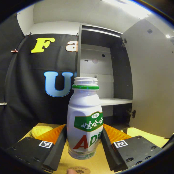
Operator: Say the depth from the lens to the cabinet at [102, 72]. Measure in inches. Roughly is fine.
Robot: I'd estimate 28 in.
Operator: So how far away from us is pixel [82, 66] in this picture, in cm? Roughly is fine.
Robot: Around 67 cm.
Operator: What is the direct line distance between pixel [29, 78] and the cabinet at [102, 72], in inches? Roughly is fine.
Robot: Around 31 in, point to point.
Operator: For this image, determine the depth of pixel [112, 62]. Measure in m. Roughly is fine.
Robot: Looks like 0.70 m.
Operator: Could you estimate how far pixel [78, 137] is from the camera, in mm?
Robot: Maybe 87 mm.
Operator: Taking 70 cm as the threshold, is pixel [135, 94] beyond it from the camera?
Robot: no
